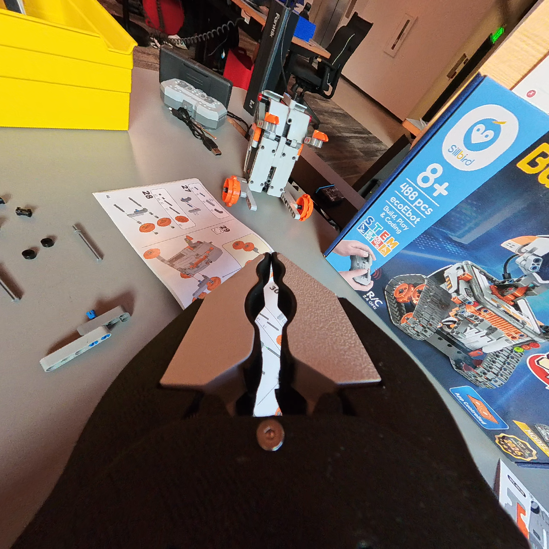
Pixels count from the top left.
Query: the depth at the instruction booklet near (178, 226)?
Result: Depth: 260 millimeters.
Query: Which sits in front relative to the camera, pixel (523, 116) or pixel (458, 283)?
Result: Should be pixel (523, 116).
Query: At what distance from the camera does pixel (94, 378) appear?
Result: I'd say 159 millimeters.
Query: How far off is pixel (468, 285) from whoever took this picture?
Result: Roughly 225 millimeters from the viewpoint.
